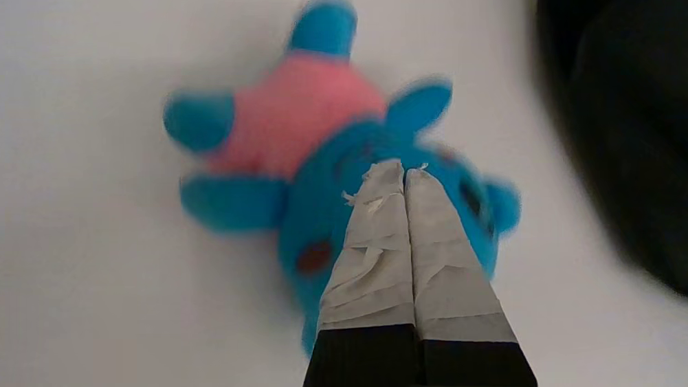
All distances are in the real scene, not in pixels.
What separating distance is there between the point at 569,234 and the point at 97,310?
0.979ft

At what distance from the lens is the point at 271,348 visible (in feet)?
0.735

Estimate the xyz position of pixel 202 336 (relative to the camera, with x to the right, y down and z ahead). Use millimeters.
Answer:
(-68, 69, 218)

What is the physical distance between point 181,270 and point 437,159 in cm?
14.0

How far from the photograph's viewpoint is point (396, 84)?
0.345m

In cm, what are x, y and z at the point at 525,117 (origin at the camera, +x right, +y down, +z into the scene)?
(15.2, -6.3, 37.0)

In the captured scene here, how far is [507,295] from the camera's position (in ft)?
0.912

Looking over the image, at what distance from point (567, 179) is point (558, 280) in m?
0.093

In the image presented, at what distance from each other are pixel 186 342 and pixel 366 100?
151mm

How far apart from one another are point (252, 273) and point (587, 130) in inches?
10.68

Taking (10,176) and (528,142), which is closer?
(10,176)

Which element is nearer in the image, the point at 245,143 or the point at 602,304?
the point at 245,143

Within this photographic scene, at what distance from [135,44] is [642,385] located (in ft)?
1.285

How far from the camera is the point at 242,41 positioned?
0.325m

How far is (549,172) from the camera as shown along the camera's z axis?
13.56 inches

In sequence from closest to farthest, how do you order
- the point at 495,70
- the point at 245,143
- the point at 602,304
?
1. the point at 245,143
2. the point at 602,304
3. the point at 495,70

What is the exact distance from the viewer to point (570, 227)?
1.059 feet

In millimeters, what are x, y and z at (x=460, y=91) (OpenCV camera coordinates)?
(95, -83, 364)

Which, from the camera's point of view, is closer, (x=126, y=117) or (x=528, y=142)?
(x=126, y=117)

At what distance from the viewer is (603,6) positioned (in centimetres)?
37.5

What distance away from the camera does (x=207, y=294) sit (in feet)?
0.752

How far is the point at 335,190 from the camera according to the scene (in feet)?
0.605

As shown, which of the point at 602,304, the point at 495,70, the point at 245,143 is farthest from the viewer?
the point at 495,70
